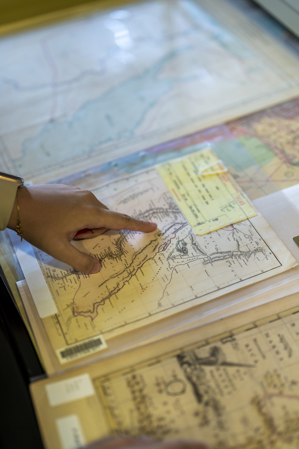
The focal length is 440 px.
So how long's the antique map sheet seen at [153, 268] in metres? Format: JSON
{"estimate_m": 0.286}
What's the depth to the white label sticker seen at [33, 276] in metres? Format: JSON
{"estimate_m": 0.514}
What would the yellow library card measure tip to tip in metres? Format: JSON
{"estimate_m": 0.121}
